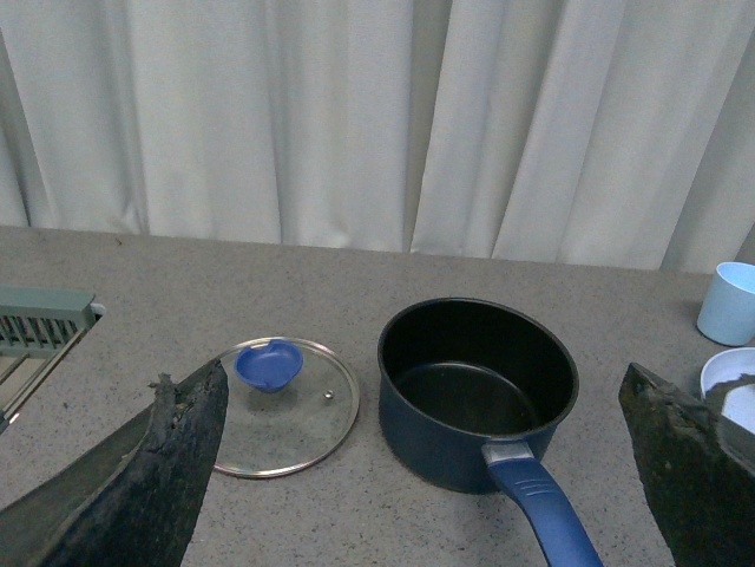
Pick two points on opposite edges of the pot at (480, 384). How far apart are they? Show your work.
Physical size ≈ 13.9 cm
Edge pixels: (390, 448), (555, 427)
Apparent size = √((555 - 390)² + (448 - 427)²) = 166 px
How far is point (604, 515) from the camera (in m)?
0.38
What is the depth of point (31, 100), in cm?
60.4
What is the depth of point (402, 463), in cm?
40.8
